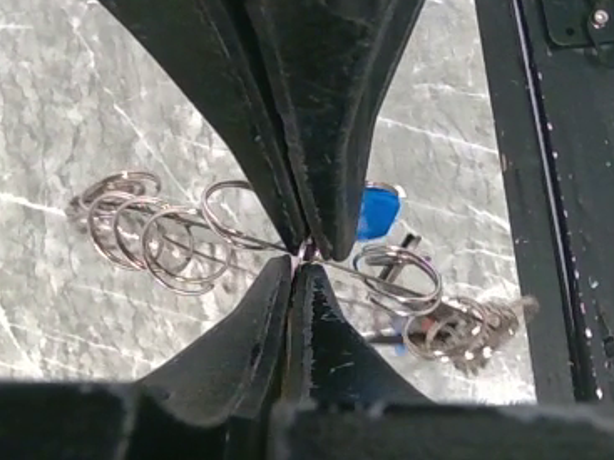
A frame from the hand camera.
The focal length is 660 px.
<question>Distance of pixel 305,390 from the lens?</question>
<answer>7.9 centimeters</answer>
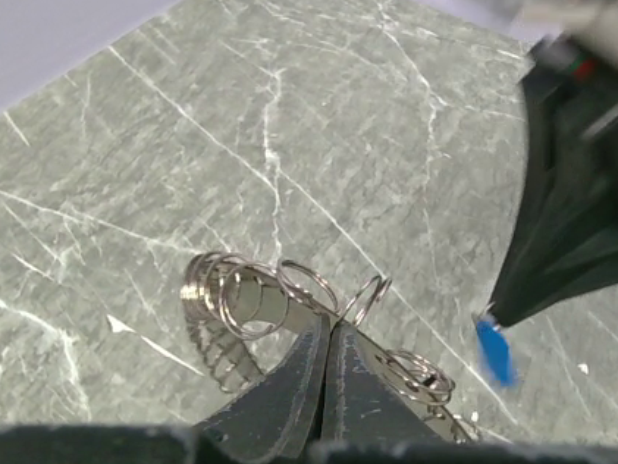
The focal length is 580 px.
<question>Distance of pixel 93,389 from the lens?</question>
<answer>44.5 centimeters</answer>
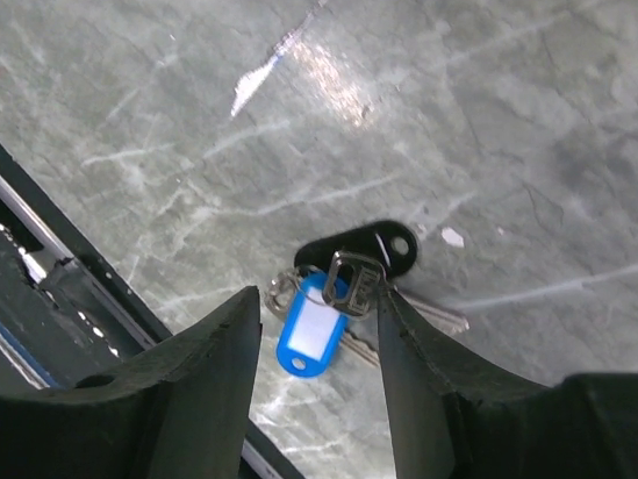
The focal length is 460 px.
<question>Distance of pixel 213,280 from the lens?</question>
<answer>19.8 centimeters</answer>
